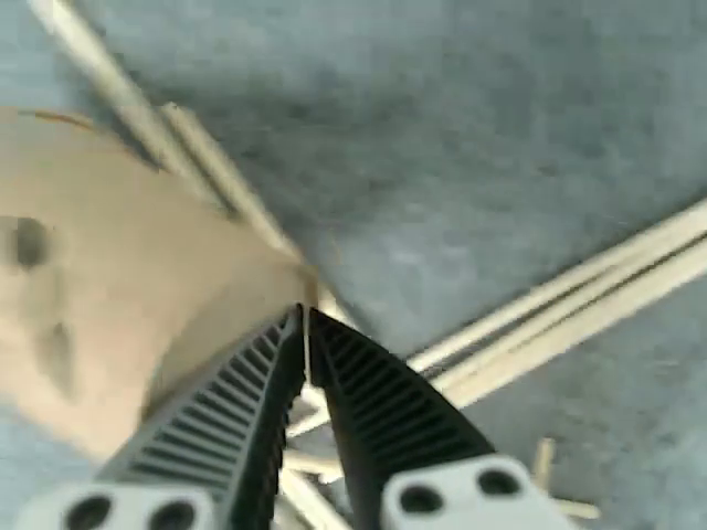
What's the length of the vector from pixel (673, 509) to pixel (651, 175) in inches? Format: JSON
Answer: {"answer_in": 6.6}
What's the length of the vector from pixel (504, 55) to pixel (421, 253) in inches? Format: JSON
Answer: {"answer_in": 2.7}
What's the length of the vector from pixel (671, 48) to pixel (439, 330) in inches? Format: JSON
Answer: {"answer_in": 4.6}
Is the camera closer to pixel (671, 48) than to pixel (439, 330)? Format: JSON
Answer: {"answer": true}
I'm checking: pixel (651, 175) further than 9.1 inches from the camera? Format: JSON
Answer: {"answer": false}
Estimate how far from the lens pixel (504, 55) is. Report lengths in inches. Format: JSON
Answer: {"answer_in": 6.1}
